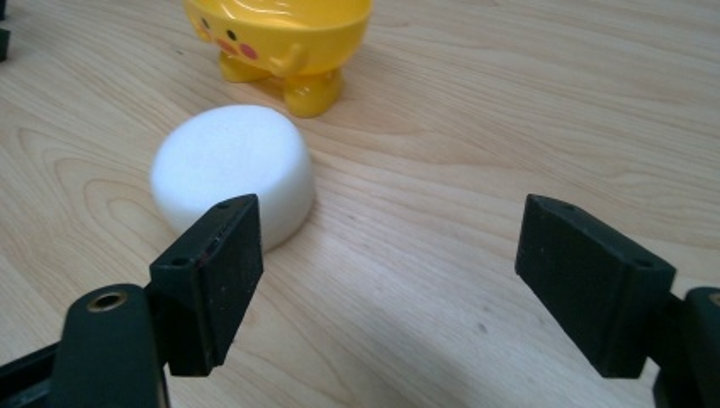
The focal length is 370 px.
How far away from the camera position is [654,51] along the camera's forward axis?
0.792 feet

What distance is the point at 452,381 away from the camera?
0.418ft

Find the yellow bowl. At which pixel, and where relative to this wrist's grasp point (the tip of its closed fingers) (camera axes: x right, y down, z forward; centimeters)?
[284, 39], offset (-4.4, -8.6, 6.0)

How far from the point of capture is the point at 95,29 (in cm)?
29.2

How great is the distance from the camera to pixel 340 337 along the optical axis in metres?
0.138

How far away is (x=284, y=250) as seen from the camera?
16.1 centimetres

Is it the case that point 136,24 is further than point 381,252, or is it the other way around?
point 136,24

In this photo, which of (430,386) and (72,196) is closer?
(430,386)

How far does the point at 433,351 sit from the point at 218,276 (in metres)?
0.091

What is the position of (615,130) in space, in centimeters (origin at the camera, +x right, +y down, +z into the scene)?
(13.9, -4.1, 19.8)

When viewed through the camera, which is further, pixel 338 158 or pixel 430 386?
pixel 338 158

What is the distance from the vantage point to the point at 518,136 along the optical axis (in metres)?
0.197

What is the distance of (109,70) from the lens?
0.836 feet

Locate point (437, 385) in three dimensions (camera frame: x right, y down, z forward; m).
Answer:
(0.027, 0.062, 0.127)

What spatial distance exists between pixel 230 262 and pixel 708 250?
189mm

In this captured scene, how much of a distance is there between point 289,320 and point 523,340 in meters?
0.088

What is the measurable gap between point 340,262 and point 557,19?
0.827ft

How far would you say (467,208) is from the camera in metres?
0.171
